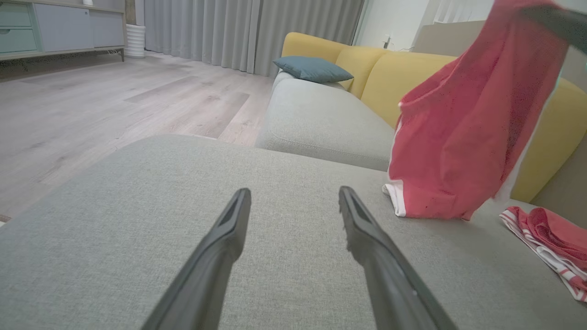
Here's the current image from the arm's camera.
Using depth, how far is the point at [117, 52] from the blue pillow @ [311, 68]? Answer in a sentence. The actual distance between the point at [117, 52] and the blue pillow @ [311, 68] is close to 2.560 metres.
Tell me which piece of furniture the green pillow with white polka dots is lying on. The sofa, but the pillow is plain blue-grey.
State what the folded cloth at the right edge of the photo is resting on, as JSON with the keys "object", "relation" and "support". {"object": "folded cloth", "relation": "on", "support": "grey sofa seat"}
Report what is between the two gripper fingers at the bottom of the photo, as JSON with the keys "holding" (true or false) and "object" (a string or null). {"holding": false, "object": null}
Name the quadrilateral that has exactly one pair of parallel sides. A trapezoid (or trapezium)
